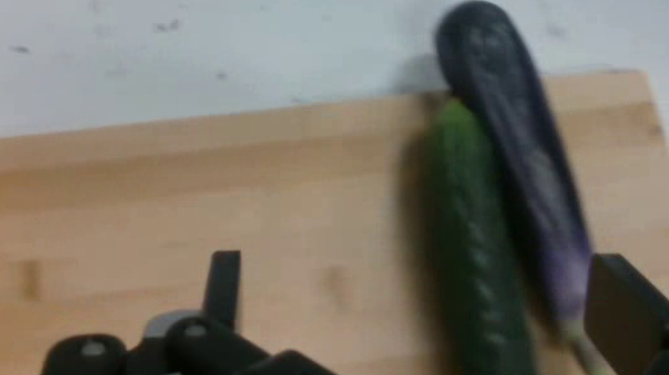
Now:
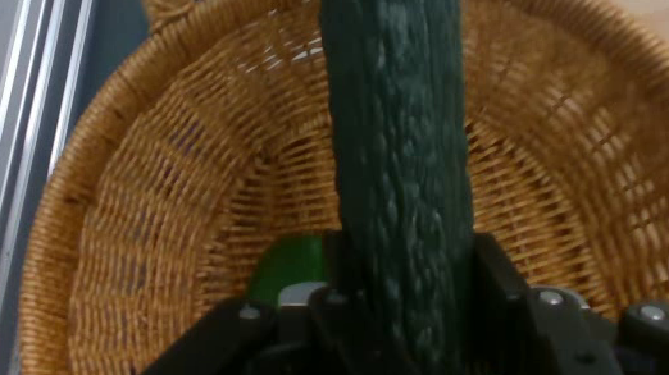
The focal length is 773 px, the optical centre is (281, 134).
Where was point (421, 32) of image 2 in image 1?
out of view
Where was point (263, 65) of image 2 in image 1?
out of view
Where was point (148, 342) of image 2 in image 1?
out of view
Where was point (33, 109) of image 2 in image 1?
out of view
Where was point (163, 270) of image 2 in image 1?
out of view
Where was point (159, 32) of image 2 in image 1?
out of view
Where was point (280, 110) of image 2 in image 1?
out of view
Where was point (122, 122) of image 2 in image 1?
out of view
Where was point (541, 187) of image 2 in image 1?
out of view
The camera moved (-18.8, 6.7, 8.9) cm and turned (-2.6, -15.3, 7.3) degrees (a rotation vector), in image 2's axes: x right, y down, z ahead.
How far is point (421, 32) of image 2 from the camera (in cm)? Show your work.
In image 1: out of view, so can't triangulate
Depth by eye ~ 15.8 cm
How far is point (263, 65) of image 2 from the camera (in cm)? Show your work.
In image 1: out of view, so can't triangulate
Depth by eye ~ 35.1 cm
